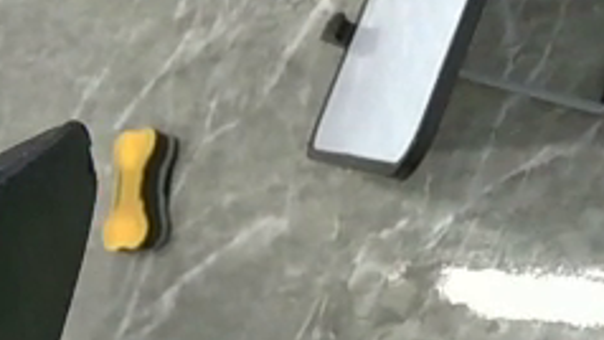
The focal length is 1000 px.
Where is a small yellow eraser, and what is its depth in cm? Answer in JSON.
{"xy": [143, 153], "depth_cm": 59.7}
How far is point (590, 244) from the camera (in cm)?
44.6
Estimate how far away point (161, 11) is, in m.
0.667
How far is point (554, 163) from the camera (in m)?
0.470
